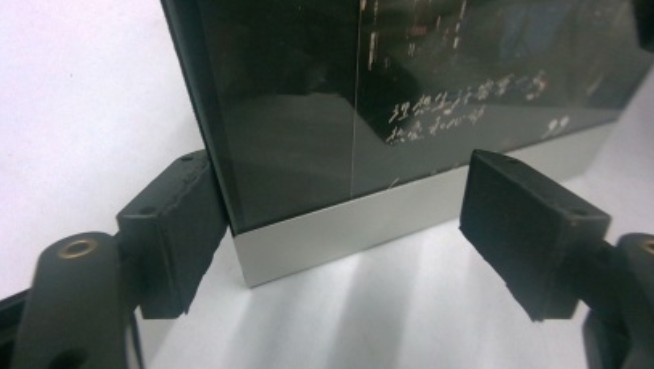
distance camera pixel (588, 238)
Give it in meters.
0.069

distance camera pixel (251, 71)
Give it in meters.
0.069

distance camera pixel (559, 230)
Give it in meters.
0.070

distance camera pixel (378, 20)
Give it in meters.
0.078

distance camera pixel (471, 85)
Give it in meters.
0.102

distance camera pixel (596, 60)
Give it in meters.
0.116

